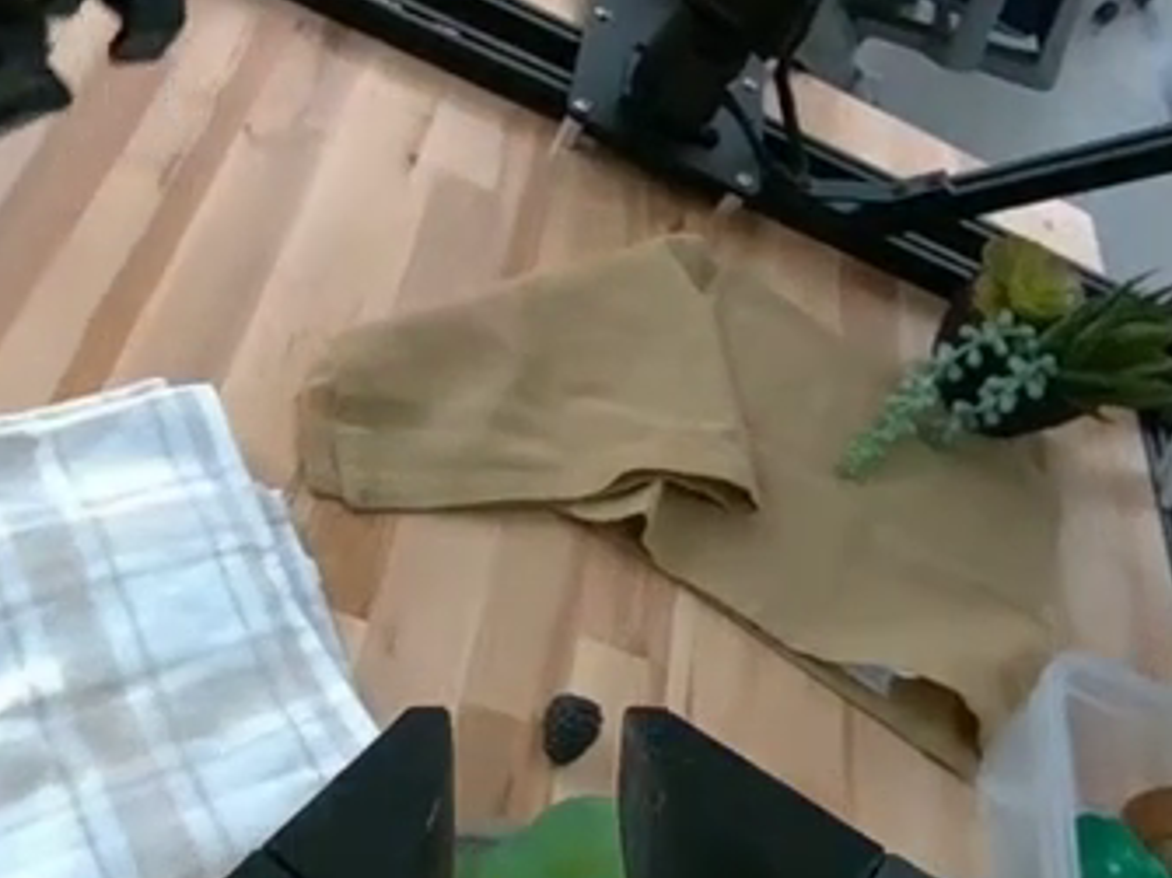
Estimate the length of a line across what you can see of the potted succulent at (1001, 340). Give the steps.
Physical size ≈ 10.3 cm
Edge pixels: (983, 258), (1023, 435)
Apparent size = √((1023 − 983)² + (435 − 258)²) = 181 px
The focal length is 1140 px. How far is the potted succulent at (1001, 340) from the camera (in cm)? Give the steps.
Depth = focal length × physical size ÷ apparent size = 1140 × 10.3 ÷ 181 = 64.9 cm
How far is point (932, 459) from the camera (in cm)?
63.6
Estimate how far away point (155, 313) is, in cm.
50.1
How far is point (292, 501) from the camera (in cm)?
47.3
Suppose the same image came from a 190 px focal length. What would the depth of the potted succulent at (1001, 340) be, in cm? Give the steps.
Depth = focal length × physical size ÷ apparent size = 190 × 10.3 ÷ 181 = 10.8 cm
